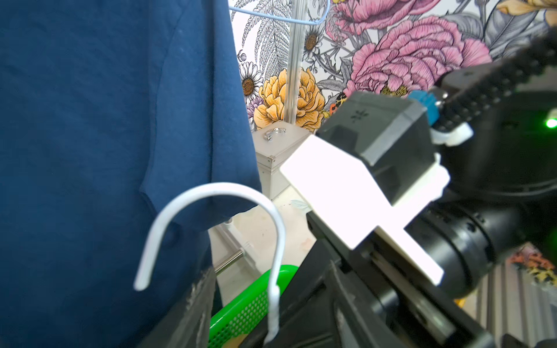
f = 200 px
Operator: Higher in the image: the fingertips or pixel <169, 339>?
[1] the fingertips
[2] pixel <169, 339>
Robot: [1]
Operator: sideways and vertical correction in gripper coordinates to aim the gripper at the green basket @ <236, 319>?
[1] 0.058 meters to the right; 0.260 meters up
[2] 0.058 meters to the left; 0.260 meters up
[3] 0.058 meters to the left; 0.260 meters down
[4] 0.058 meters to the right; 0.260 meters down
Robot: [3]
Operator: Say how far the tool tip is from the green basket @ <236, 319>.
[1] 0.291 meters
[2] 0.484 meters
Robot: [1]
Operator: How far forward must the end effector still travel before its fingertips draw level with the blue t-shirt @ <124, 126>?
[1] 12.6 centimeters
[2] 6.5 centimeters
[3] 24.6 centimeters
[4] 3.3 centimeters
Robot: [1]
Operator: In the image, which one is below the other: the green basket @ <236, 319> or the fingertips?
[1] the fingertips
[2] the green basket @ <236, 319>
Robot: [2]
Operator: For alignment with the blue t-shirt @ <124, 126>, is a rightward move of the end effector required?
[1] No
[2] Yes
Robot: [1]
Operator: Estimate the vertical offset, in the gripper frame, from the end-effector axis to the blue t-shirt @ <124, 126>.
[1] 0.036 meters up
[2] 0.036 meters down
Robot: [1]
